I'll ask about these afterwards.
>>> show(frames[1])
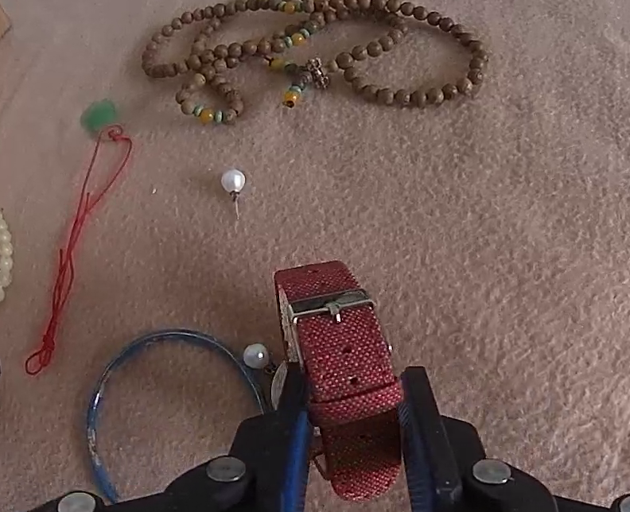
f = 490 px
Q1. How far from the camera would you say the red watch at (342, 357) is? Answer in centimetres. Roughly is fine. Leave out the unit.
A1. 10

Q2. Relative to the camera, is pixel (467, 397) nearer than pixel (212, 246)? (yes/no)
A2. yes

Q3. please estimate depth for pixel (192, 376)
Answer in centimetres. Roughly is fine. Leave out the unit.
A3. 16

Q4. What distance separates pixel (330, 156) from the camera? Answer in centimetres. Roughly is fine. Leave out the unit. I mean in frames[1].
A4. 18

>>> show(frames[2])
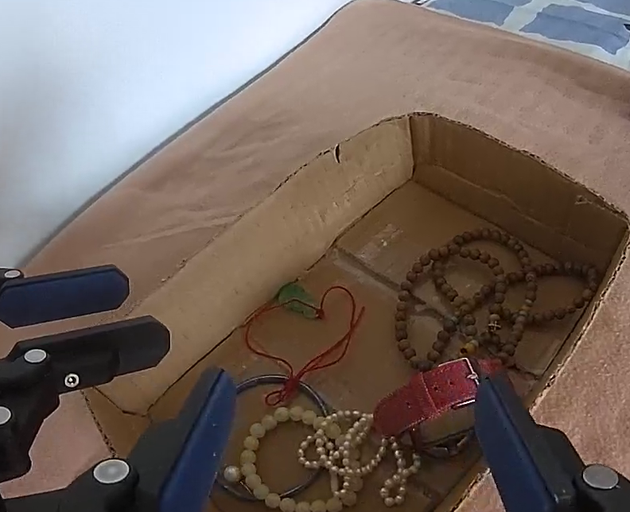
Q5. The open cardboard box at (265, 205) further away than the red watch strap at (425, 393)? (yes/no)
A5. yes

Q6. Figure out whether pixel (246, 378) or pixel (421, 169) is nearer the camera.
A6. pixel (246, 378)

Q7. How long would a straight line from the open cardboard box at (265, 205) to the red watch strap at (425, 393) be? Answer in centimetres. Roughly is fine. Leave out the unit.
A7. 14

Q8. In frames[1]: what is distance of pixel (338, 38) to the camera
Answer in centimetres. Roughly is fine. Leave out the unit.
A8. 21

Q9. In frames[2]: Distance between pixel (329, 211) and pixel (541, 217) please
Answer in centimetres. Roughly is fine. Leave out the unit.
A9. 13

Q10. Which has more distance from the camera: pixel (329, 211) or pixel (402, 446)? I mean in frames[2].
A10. pixel (329, 211)

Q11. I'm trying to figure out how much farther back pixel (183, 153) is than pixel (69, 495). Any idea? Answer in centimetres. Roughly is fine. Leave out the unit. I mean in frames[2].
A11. 35

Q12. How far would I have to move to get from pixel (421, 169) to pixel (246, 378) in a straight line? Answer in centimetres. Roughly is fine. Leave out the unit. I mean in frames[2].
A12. 18

